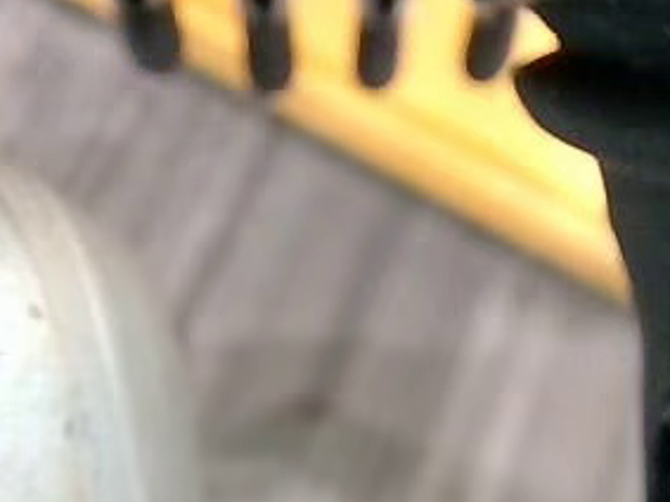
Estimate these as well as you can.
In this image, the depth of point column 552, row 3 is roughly 2 inches.
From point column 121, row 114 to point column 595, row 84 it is 19 inches.
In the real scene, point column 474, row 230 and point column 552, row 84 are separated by 21 inches, point to point.
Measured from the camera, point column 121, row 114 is 20 inches away.
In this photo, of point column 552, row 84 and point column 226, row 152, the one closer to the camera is point column 552, row 84.
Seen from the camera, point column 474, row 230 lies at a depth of 23 inches.
